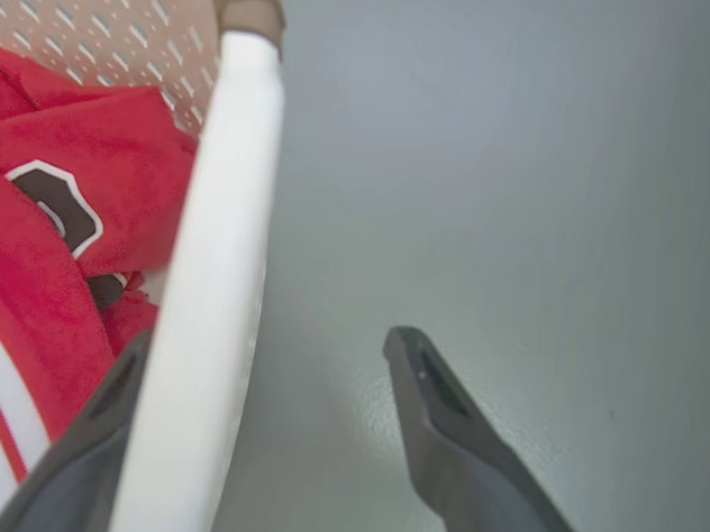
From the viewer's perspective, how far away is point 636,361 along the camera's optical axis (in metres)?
0.23

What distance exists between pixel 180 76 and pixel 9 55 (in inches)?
2.42

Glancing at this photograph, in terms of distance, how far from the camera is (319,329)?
8.85 inches

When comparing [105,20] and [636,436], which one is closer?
[105,20]

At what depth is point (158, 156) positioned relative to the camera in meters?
0.18

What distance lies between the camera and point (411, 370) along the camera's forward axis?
0.322 ft

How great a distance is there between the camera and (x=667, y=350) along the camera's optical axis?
225mm

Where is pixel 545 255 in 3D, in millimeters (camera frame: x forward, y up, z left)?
(238, 4, -75)

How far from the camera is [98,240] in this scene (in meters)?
0.17

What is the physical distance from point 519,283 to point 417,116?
0.270ft

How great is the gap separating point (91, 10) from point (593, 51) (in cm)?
20.1

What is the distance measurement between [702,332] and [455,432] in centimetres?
18.0

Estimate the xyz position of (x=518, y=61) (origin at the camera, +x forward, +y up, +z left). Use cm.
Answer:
(25.3, 8.7, -6.8)

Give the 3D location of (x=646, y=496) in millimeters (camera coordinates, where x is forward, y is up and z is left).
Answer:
(213, -84, -105)

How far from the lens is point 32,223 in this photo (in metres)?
0.16

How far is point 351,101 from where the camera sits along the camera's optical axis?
9.69 inches

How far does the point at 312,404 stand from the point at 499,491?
146 millimetres

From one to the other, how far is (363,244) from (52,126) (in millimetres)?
127

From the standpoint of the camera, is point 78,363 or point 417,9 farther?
point 417,9

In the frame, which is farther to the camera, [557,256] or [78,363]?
[557,256]

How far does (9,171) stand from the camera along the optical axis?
161 millimetres
